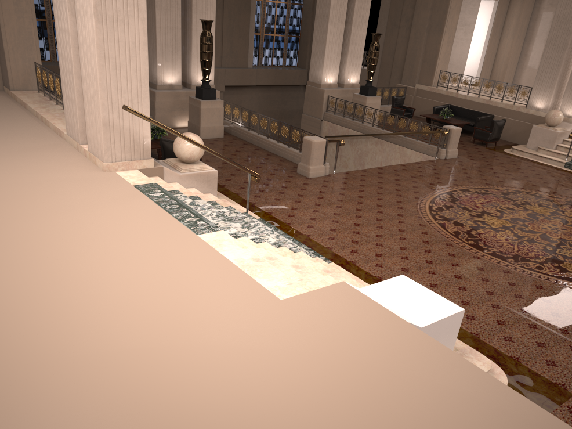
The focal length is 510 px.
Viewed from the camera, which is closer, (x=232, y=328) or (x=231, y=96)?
(x=232, y=328)

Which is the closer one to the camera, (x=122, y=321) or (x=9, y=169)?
(x=122, y=321)

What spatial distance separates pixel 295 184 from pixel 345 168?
6.56m

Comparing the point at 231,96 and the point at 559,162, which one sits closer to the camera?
the point at 559,162

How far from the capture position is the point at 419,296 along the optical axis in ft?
16.7

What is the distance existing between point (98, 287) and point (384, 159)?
1240 cm

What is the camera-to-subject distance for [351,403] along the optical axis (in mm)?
3309

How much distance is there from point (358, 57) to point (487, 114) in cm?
474

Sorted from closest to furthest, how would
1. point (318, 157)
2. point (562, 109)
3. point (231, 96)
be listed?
point (318, 157) → point (562, 109) → point (231, 96)

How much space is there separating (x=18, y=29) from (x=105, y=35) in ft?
18.9

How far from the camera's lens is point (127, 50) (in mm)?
7050

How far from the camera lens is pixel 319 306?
4452 millimetres

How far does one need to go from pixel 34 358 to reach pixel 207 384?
1.22 metres

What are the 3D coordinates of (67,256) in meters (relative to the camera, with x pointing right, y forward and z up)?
(-2.09, 4.90, -0.41)

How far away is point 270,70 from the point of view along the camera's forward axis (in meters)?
23.9

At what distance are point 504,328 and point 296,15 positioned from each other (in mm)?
21521

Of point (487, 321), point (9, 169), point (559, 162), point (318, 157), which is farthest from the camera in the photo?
point (559, 162)

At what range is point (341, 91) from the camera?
17.8 meters

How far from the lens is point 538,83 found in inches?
650

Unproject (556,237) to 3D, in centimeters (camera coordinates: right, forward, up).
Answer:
(498, 938, -43)

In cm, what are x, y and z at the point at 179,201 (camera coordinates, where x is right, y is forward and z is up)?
(-135, 655, 16)

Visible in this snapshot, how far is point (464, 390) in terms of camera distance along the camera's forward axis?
3538 millimetres

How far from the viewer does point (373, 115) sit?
1599 cm
